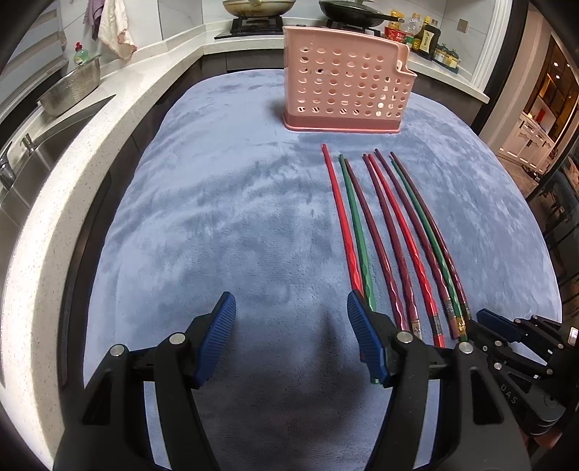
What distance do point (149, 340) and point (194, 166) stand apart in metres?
0.192

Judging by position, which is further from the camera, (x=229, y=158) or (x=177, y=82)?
(x=177, y=82)

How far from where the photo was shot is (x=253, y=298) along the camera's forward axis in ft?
0.528

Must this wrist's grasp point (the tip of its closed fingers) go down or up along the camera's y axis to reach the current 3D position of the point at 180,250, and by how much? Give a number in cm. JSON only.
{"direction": "up", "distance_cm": 2.2}

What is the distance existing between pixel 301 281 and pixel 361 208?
0.320 ft

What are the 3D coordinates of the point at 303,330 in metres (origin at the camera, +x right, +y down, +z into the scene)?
(0.010, 0.069, 0.151)

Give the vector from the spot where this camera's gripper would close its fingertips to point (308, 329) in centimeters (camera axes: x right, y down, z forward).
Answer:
(1.4, 3.4, 2.2)

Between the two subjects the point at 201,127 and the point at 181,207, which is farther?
the point at 201,127

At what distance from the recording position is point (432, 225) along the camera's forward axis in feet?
0.673

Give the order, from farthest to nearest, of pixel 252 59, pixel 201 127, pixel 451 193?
1. pixel 252 59
2. pixel 201 127
3. pixel 451 193

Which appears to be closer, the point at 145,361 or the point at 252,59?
the point at 145,361

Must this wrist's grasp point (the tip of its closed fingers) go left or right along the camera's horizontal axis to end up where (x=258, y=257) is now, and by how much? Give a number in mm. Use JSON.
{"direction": "left", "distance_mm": 25}

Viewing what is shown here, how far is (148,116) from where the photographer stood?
1.060ft

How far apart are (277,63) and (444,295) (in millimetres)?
824

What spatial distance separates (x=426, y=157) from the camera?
26.5cm

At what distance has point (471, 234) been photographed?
0.201 metres

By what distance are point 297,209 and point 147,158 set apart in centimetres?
23.6

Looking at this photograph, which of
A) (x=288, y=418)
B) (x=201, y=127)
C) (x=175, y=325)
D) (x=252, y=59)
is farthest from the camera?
(x=252, y=59)

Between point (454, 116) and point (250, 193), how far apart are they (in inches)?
22.98

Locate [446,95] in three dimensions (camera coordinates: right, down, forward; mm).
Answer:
(718, -640, 678)

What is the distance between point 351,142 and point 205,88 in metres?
0.357

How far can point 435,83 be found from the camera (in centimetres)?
63.6

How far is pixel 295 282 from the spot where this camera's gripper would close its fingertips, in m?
0.040

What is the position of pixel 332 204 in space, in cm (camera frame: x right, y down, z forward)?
(4.2, -3.0, 21.4)

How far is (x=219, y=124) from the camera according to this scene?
28.8 cm

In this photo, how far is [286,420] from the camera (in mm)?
116

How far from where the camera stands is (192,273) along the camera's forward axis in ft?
0.546
